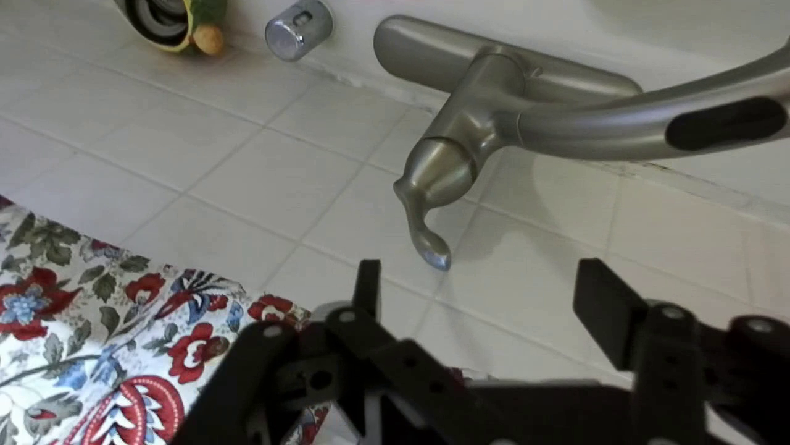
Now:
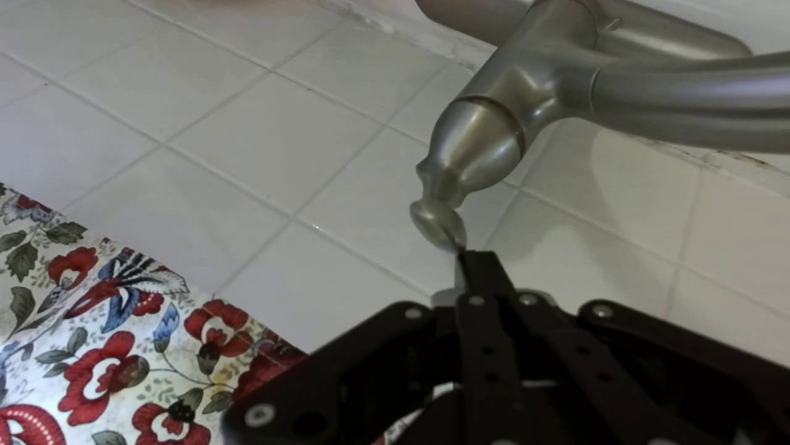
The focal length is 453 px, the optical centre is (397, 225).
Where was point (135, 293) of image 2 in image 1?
[206, 296]
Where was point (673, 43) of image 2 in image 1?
[582, 83]
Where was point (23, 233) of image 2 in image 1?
[102, 267]
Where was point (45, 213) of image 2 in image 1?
[115, 251]
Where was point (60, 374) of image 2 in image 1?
[165, 354]
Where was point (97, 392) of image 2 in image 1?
[194, 362]
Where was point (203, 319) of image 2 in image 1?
[261, 308]
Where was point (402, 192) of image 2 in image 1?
[388, 216]
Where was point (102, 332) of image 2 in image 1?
[188, 324]
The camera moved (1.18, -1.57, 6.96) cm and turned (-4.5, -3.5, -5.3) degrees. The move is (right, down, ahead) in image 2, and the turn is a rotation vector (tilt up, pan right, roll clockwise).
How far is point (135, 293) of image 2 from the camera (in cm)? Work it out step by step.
Match in image 1: (206, 296)
Lens distortion: small
Corrected for the turn = (206, 296) rotated by (4.5, 3.5, 5.3) degrees = (235, 243)
Shift in x = 235 - 135 = 100 px
Pixels from centre = 235 - 397 = -162 px
Depth = (focal length * move right - pixels from centre * move ahead) / shift = (453 * 1.18 - (-162) * 6.96) / 100 = (534.54 - (-1127.52)) / 100 = 1662.06 / 100 = 16.6 cm
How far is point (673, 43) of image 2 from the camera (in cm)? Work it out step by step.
Match in image 1: (582, 83)
Lens distortion: small
Corrected for the turn = (582, 83) rotated by (4.5, 3.5, 5.3) degrees = (636, 58)
Shift in x = 636 - 673 = -37 px
Pixels from centre = 636 - 397 = 239 px
Depth = (focal length * move right - pixels from centre * move ahead) / shift = (453 * 1.18 - 239 * 6.96) / (-37) = (534.54 - 1663.44) / (-37) = -1128.9 / (-37) = 30.5 cm
